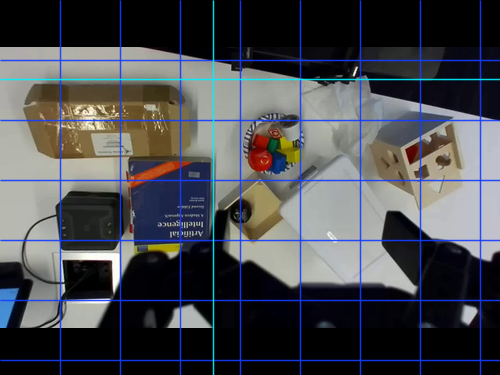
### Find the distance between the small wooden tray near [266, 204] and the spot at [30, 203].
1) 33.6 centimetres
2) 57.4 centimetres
2

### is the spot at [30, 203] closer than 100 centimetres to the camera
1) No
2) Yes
2

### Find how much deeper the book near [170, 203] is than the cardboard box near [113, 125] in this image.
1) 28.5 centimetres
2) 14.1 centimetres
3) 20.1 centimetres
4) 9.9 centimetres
4

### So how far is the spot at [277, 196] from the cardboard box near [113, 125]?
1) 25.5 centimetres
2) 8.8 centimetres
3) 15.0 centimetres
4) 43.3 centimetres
4

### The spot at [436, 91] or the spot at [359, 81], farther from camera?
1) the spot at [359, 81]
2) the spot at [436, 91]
2

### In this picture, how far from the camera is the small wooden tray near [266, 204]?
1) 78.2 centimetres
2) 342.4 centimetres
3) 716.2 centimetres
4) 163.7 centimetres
1

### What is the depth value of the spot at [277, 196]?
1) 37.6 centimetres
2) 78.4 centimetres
2

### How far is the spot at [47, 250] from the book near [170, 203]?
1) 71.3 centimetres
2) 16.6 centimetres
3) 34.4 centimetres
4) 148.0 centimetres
3

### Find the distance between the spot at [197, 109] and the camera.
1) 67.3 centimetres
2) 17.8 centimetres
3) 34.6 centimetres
1

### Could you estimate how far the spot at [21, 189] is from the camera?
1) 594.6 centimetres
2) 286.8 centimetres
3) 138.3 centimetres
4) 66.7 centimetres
4

